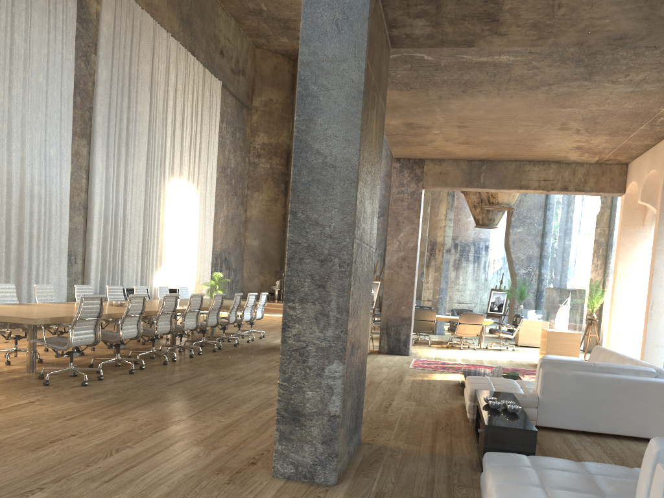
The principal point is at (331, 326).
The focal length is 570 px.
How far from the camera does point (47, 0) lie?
12.4m

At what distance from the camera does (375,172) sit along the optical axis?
4382mm

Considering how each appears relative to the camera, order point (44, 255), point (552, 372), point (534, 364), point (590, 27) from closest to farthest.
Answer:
point (590, 27) < point (552, 372) < point (534, 364) < point (44, 255)

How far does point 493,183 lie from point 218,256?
578 inches

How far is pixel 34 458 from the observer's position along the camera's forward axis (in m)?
3.90

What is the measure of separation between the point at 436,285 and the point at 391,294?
6216 mm

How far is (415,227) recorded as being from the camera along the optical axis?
1113 centimetres

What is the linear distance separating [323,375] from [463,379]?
441cm

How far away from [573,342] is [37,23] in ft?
42.2

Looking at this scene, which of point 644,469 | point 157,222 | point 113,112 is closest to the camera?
point 644,469

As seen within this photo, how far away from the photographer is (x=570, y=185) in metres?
10.5

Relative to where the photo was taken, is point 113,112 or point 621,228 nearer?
point 621,228

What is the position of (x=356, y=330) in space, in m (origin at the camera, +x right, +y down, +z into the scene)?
(0.17, 0.03, 4.07)

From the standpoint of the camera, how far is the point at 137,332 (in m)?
7.64

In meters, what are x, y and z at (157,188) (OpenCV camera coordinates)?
(-5.41, -4.27, 17.66)

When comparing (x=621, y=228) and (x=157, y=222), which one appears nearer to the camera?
(x=621, y=228)

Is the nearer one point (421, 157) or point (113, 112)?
point (421, 157)

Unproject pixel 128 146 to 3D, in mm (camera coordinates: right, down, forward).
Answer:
(-5694, -5003, 15912)

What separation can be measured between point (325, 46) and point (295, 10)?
68.1ft

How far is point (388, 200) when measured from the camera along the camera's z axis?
85.1ft

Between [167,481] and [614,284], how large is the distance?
951cm

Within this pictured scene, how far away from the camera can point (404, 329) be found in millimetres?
11292

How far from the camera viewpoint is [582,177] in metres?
10.5
